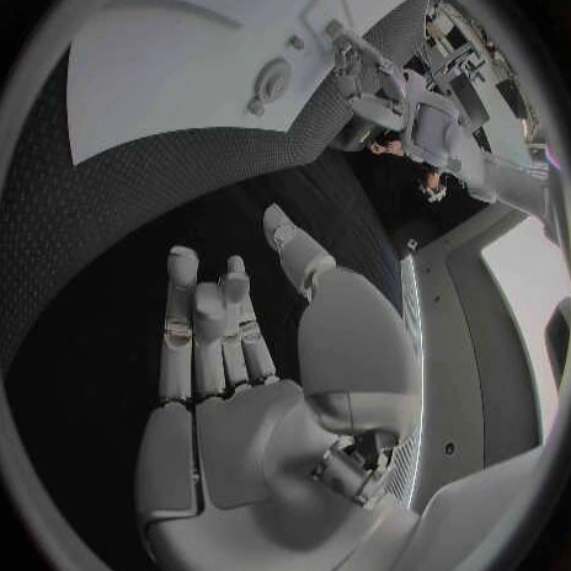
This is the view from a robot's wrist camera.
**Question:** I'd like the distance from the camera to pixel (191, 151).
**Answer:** About 7.2 inches.

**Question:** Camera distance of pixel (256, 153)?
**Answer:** About 12.8 inches.

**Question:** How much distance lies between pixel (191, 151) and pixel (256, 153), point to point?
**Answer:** About 7.1 inches.

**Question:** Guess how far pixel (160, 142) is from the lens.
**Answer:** About 5.1 inches.

